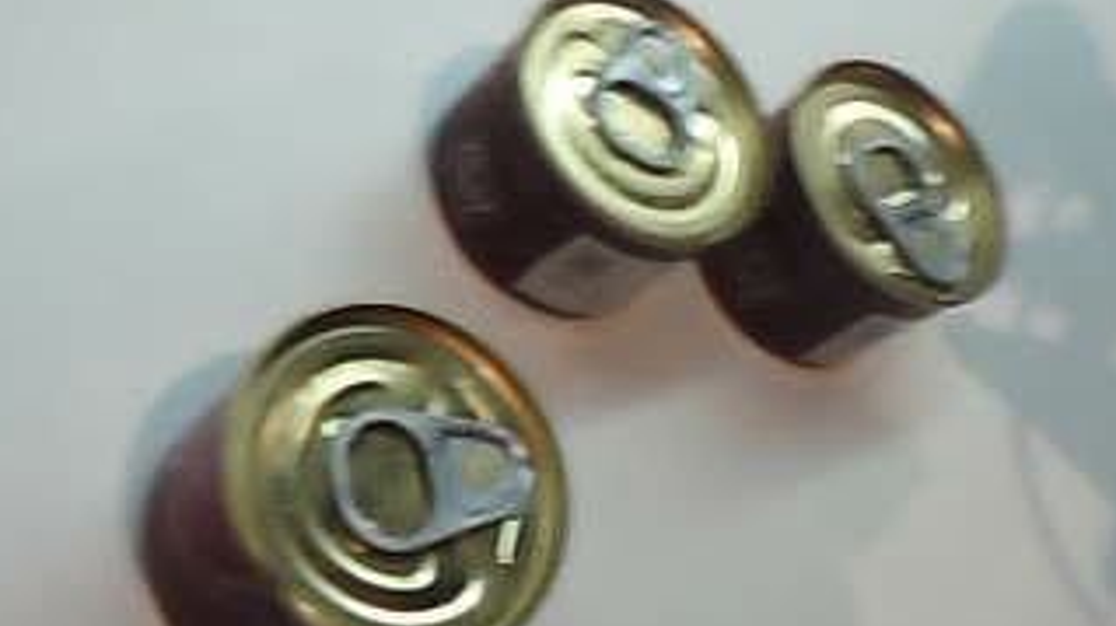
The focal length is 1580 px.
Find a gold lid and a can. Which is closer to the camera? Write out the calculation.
Gold lid: at (645, 124), depth: about 28.2 cm
Can: at (358, 519), depth: about 21.8 cm
Depths: 21.8 < 28.2
Closer: can
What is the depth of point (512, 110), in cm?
27.1
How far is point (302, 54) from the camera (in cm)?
29.5
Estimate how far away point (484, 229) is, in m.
0.286
